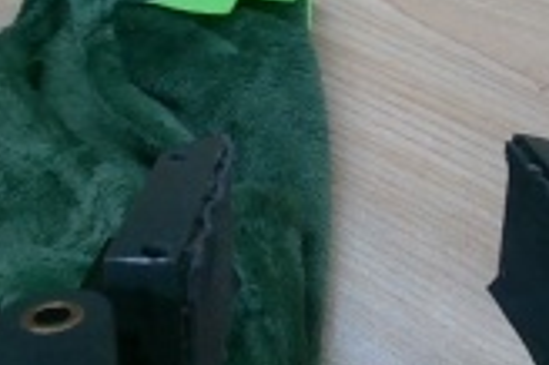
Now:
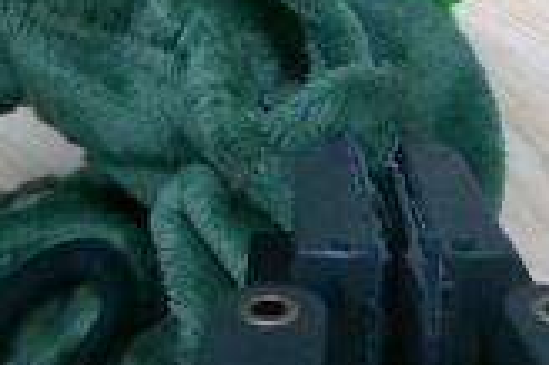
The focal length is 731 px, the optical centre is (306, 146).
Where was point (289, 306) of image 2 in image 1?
on the gripper
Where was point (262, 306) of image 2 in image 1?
on the gripper
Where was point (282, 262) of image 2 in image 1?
on the gripper
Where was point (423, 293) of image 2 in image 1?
on the gripper
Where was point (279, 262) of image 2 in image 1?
on the gripper
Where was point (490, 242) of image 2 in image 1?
on the gripper
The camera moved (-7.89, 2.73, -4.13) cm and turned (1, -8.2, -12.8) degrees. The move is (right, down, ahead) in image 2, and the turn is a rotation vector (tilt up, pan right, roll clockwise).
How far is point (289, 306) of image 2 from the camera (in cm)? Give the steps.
Same point in image 1: it moves with the camera, so can't triangulate
Depth: about 7.1 cm
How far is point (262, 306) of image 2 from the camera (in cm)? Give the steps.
Same point in image 1: it moves with the camera, so can't triangulate
Depth: about 7.1 cm
